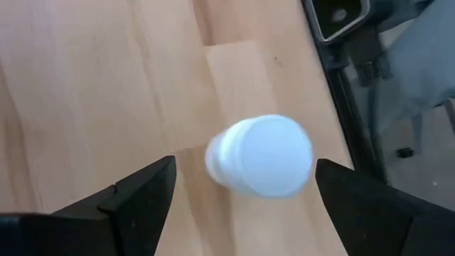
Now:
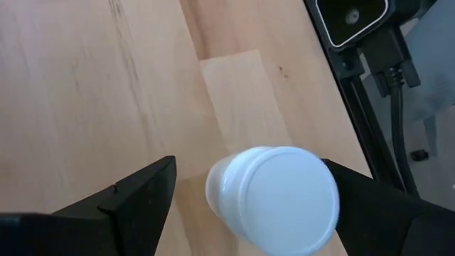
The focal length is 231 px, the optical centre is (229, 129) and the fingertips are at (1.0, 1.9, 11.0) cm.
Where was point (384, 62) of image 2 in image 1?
[365, 57]
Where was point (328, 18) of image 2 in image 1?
[321, 15]
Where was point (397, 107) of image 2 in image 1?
[372, 96]
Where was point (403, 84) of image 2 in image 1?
[379, 76]
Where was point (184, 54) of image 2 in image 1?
[191, 40]
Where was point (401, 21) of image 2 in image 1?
[379, 21]
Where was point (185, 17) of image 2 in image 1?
[193, 6]
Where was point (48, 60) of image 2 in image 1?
[72, 41]
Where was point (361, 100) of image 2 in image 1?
[345, 90]
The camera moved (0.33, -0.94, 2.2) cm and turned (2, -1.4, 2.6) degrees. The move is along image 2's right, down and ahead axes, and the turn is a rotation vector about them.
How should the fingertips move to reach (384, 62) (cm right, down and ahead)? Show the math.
Match in image 1: (365, 57)
Lens distortion: small
Corrected for the turn = (365, 57) rotated by (-2, 1.4, -2.6) degrees = (368, 59)
Parallax in x = 368 − 384 = -16 px
Pixels from centre = 368 − 229 = 139 px
Depth = (focal length × move right − pixels from centre × move ahead) / parallax = (231 × 0.33 − 139 × 2.2) / (-16) = (76.23 − 305.8) / (-16) = -229.57 / (-16) = 14.3 cm
Right of the camera ≈ 9.8 cm
Down from the camera ≈ -4.2 cm
Offset = (right, down, depth) − fingertips = (9.8, -4.2, 14.3) − (1.0, 1.9, 11.0) = (8.8, -6.1, 3.3) cm
Between the fingers? no
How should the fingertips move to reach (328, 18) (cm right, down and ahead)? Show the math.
Match in image 1: (321, 15)
Lens distortion: small
Corrected for the turn = (321, 15) rotated by (-2, 1.4, -2.6) degrees = (321, 20)
Parallax in x = 321 − 328 = -7 px, too small to triangulate
Estimated depth ≈ 15.1 cm
Right of the camera ≈ 6.6 cm
Down from the camera ≈ -7.4 cm
Offset = (right, down, depth) − fingertips = (6.6, -7.4, 15.1) − (1.0, 1.9, 11.0) = (5.6, -9.3, 4.1) cm
Between the fingers? no
